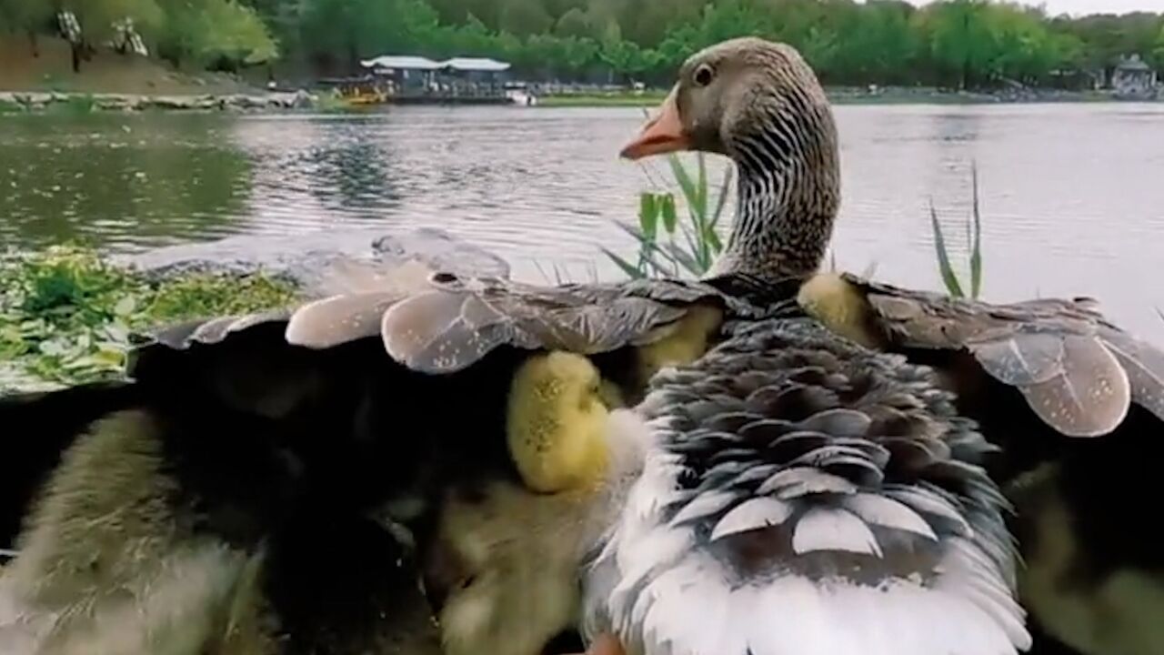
What's the range from the camera to the rock, in metres? Number only.

2.86

